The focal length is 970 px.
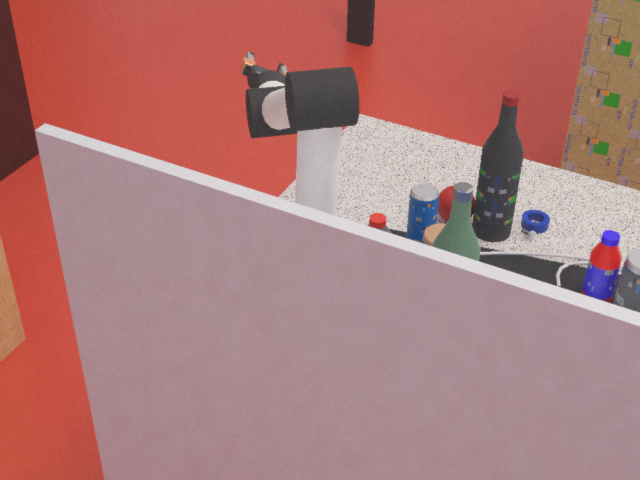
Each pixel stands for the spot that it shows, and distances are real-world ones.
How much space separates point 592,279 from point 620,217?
0.288 metres

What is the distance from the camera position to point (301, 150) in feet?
4.706

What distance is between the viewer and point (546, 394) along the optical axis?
3.556 ft

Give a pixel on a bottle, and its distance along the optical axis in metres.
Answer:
[603, 267], 1.658 metres

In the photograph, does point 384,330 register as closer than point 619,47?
Yes

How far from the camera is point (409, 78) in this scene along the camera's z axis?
3.786 metres

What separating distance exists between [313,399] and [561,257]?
72.4 cm

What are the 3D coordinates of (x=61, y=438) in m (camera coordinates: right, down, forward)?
(-0.626, 0.481, 2.347)

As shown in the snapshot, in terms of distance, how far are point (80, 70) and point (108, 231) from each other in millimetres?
2680

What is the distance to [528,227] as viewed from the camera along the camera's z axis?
187.4cm

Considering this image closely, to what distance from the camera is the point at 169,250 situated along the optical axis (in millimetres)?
1258

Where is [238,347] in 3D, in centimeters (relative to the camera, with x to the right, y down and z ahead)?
(-11.0, 14.5, 130.3)

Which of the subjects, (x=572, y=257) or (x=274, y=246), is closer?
(x=274, y=246)

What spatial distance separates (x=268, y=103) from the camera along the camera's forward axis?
1.577 meters

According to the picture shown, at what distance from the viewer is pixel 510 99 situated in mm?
1688

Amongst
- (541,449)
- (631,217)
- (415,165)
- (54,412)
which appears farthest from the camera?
(54,412)

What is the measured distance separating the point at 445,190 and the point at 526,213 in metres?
0.168

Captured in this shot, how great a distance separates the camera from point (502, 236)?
1.848 m
